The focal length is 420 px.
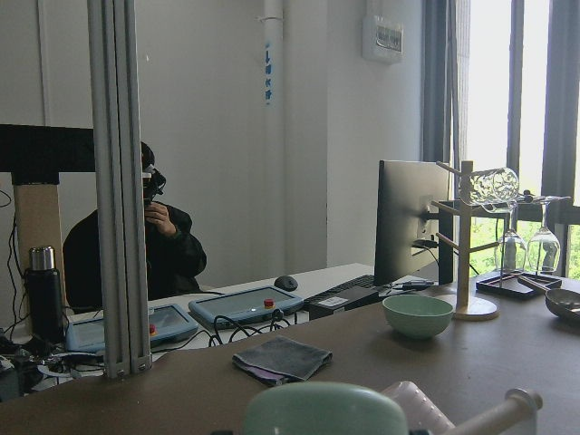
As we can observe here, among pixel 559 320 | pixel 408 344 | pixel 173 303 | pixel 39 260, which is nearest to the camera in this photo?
pixel 408 344

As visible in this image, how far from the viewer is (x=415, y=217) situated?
3.916 feet

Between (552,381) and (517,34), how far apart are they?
1082 millimetres

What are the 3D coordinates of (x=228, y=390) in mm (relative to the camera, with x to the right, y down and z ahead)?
(-90, 248, 613)

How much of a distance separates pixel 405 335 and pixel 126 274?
521 mm

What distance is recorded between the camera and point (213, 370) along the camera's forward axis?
67.4 cm

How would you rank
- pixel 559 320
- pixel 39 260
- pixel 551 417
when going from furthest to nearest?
1. pixel 39 260
2. pixel 559 320
3. pixel 551 417

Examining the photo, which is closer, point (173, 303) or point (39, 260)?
point (39, 260)

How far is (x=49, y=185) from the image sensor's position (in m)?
1.117

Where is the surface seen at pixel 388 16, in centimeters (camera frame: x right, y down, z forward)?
(63.9, -132.8, 275.1)

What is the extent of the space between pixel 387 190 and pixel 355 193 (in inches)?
66.25

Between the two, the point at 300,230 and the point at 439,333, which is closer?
the point at 439,333

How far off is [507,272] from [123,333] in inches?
39.49

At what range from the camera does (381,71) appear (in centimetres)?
277.1

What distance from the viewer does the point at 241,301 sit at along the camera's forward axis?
1.268 m

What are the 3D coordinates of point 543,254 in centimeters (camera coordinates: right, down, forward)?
(69.8, 9.5, 116.2)

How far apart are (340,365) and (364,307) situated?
310 millimetres

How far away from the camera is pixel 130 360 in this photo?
65.5 centimetres

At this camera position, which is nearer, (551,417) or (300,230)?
(551,417)

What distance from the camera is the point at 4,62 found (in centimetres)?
216.1

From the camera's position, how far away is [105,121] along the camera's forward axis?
61.1 cm

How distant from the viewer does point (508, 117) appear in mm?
1339

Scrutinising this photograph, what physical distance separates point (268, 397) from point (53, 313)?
3.430 ft
